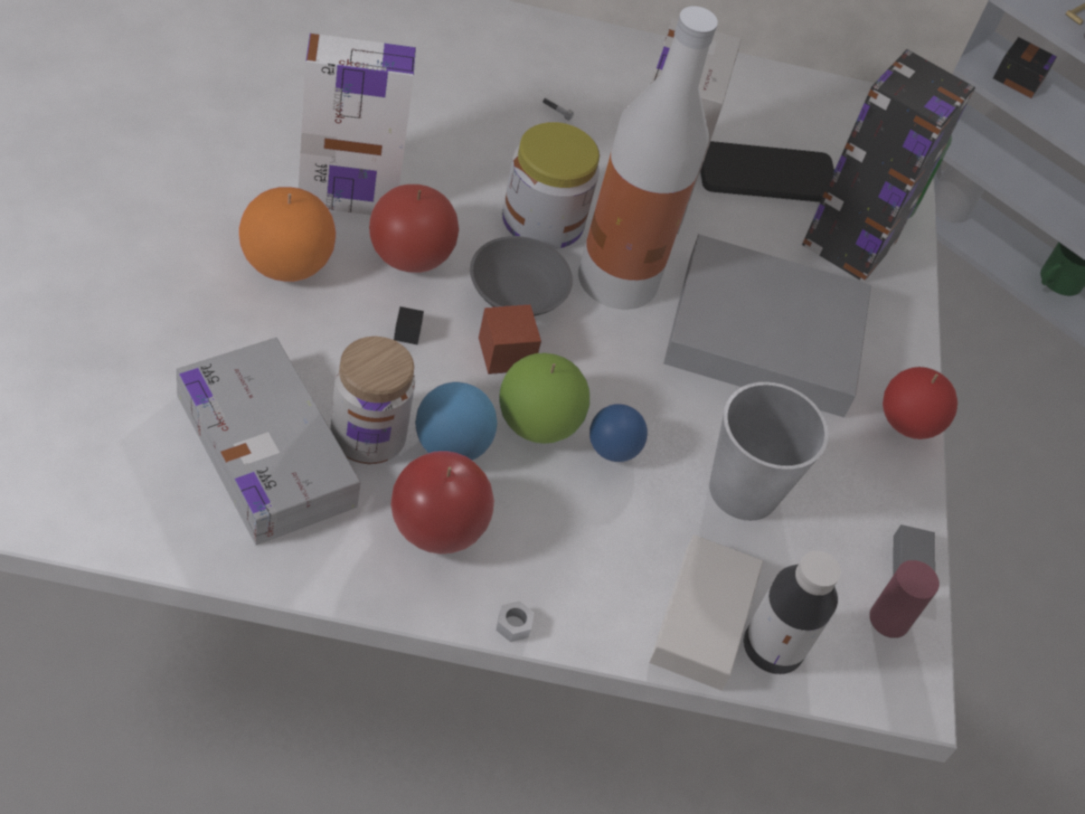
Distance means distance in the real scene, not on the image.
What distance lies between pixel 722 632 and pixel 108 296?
58.9cm

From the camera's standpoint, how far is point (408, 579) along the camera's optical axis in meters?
1.18

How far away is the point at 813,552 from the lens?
3.644 feet

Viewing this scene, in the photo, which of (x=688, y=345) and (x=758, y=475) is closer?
(x=758, y=475)

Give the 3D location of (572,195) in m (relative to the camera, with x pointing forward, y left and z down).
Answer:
(1.354, -0.027, -0.188)

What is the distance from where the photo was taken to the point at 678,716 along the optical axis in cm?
210.2

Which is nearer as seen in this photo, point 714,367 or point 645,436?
point 645,436

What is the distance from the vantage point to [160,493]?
118.6 centimetres

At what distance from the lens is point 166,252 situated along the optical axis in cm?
133.4

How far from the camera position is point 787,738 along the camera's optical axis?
2.11 meters

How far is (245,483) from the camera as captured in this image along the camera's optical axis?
1160 mm

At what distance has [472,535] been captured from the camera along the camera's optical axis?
1.16m

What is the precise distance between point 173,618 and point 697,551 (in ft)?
3.53

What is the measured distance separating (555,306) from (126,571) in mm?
436

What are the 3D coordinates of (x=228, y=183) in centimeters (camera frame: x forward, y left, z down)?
(139.6, 28.9, -20.6)

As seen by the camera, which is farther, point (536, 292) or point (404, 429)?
point (536, 292)

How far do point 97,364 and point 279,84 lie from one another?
1.258 feet
